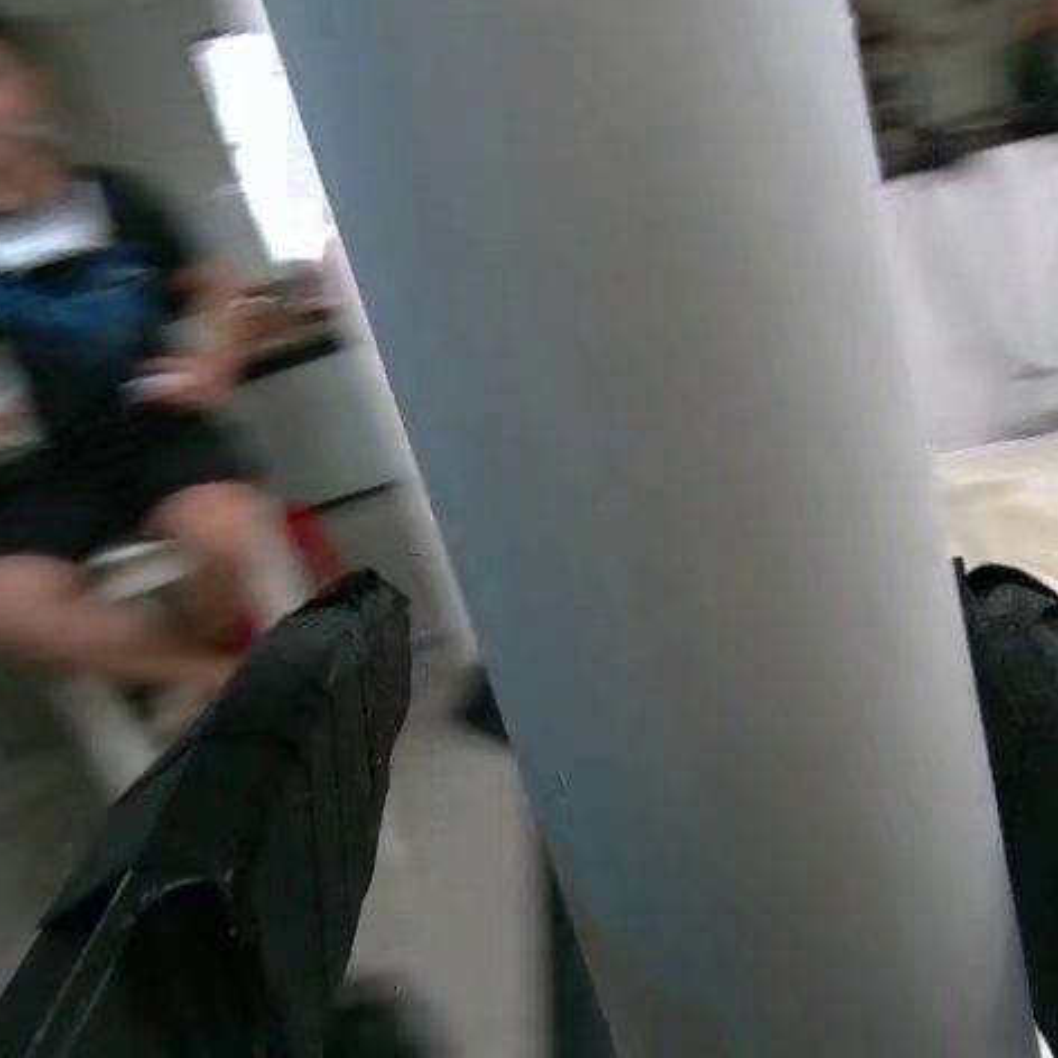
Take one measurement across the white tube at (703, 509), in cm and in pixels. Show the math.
Physical size ≈ 3.4 cm
Edges: (453, 556), (927, 468)
Size in pixels = √((927 - 453)² + (556 - 468)²) = 482 px
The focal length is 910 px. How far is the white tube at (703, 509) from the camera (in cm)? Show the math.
Distance = focal length × physical size / size in pixels = 910 × 3.4 / 482 = 6.4 cm
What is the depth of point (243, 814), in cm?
6.4
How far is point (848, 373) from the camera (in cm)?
5.8
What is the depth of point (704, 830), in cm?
6.4
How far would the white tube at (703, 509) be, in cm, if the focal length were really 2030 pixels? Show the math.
Distance = focal length × physical size / size in pixels = 2030 × 3.4 / 482 = 14.3 cm
